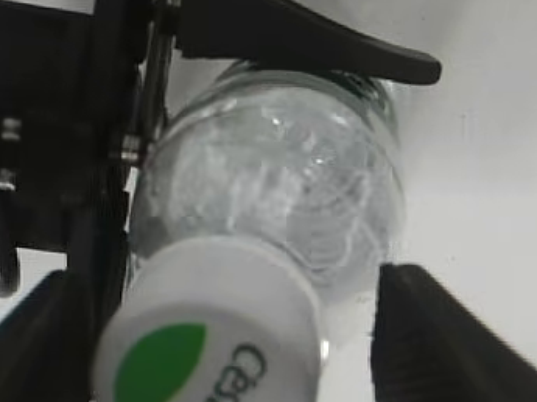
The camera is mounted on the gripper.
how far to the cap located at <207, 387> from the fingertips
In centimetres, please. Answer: Around 3.3cm, I'd say.
